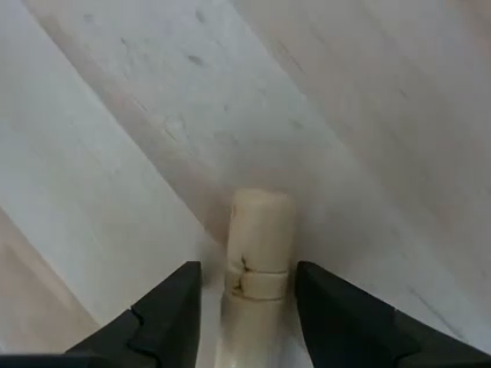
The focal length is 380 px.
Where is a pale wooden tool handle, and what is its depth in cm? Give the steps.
Pixel: (261, 226)
Opposite edges: (222, 302), (282, 308)
Size in pixels = √((282 − 222)² + (308 − 302)²) = 60 px
Real size ≈ 1.6 cm
Depth = focal length × real size ÷ size in pixels = 380 × 1.6 ÷ 60 = 10.1 cm
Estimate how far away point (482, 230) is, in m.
0.101
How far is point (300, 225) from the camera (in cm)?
10.3
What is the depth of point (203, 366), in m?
0.108
